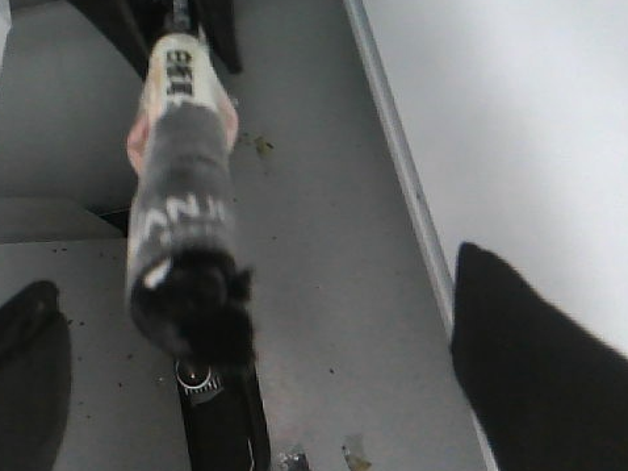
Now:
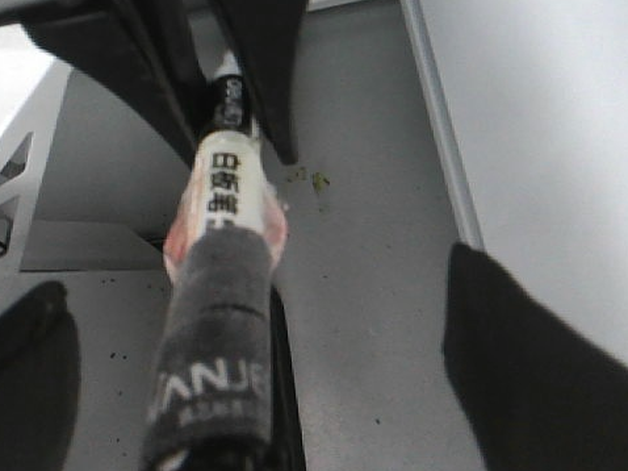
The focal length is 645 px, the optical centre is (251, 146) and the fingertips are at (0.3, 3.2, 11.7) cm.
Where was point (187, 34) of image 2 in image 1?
out of view
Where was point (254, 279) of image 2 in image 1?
[213, 141]
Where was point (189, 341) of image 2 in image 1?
[163, 183]
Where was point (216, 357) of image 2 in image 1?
[187, 192]
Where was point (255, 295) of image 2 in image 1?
[215, 153]
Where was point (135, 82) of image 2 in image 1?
out of view
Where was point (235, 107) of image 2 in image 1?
[183, 15]
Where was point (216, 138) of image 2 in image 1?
[167, 40]
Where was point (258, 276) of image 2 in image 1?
[216, 141]
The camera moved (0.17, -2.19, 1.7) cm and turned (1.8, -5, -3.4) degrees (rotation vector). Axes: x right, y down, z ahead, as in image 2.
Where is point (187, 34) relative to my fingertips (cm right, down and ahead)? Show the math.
Same point in image 1: out of view, so can't triangulate
Estimated depth ~ 16.4 cm
Right of the camera = (x - centre x) * depth / focal length = (187 - 251) * 16.4 / 645 = -1.6 cm
Down from the camera = (y - centre y) * depth / focal length = (34 - 146) * 16.4 / 645 = -2.8 cm
From the fingertips = (right, down, depth) - fingertips = (-1.6, -2.8, 16.4) - (0.3, 3.2, 11.7) = (-1.9, -6.0, 4.7) cm
Would the fingertips close on that exact spot? no
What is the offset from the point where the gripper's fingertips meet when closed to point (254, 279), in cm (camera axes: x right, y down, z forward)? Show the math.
Same point in image 1: (213, 141)
Lens distortion: small
Without the rotation = (213, 141) rotated by (-1.8, 5, 3.4) degrees = (269, 161)
Parallax in y = 161 - 279 = -118 px
Pixels from centre = 161 - 146 = 15 px
Depth = (focal length * move down - pixels from centre * move ahead) / parallax = (645 * (-2.19) - 15 * 1.7) / (-118) = (-1412.55 - 25.5) / (-118) = -1438.05 / (-118) = 12.2 cm
Right of the camera = (x - centre x) * depth / focal length = (254 - 251) * 12.2 / 645 = 0.1 cm
Down from the camera = (y - centre y) * depth / focal length = (279 - 146) * 12.2 / 645 = 2.5 cm
From the fingertips = (right, down, depth) - fingertips = (0.1, 2.5, 12.2) - (0.3, 3.2, 11.7) = (-0.2, -0.7, 0.5) cm
Would the fingertips close on that exact spot? maybe
